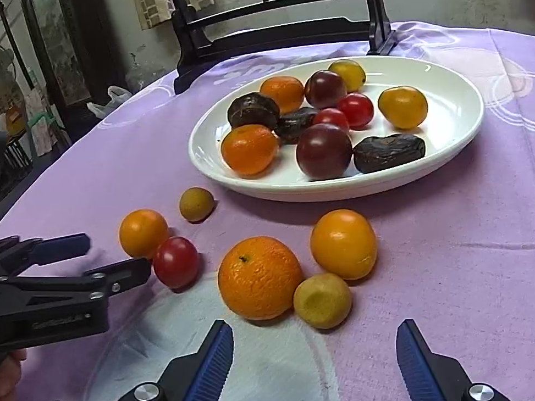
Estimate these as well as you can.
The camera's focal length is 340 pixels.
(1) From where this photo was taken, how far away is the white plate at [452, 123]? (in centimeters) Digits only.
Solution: 25.3
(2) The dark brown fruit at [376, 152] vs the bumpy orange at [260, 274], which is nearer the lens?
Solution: bumpy orange
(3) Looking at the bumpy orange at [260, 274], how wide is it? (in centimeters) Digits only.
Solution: 4.0
